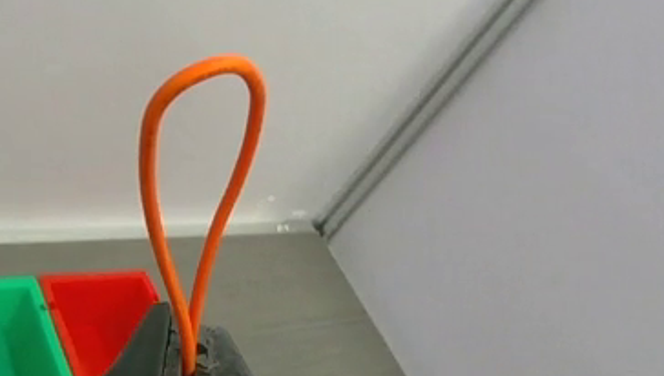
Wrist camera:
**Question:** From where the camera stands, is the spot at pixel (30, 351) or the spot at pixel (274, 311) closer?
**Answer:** The spot at pixel (30, 351)

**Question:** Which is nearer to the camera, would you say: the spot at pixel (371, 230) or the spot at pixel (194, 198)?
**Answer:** The spot at pixel (194, 198)

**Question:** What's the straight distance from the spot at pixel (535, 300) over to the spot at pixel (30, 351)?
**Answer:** Roughly 58.2 cm

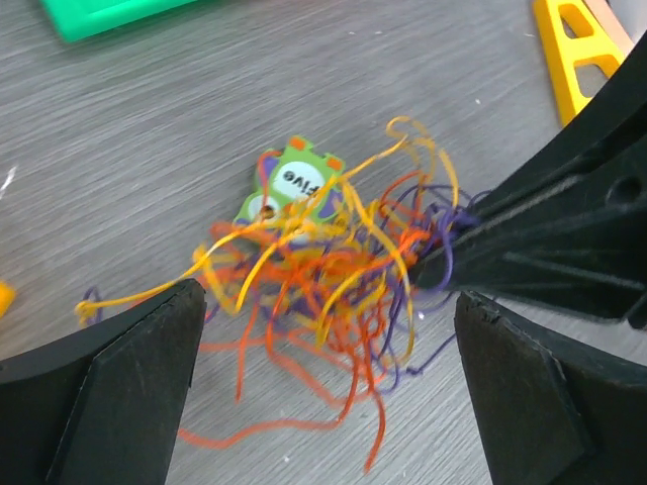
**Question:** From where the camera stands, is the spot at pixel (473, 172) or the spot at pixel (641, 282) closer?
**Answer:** The spot at pixel (641, 282)

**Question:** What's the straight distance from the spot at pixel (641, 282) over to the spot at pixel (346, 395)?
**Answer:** Roughly 15.9 cm

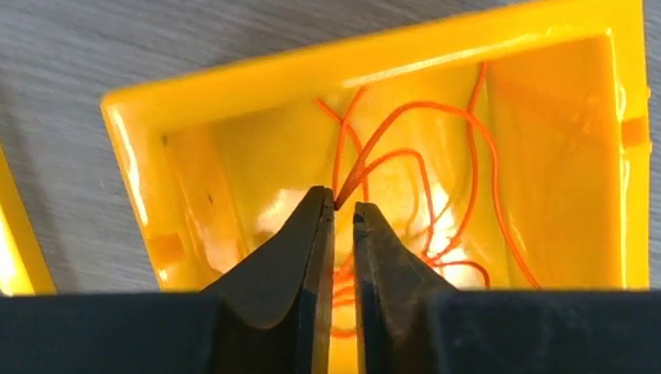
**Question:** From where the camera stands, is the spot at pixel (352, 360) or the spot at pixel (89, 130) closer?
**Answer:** The spot at pixel (89, 130)

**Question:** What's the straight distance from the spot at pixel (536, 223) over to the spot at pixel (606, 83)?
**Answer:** Roughly 6.5 cm

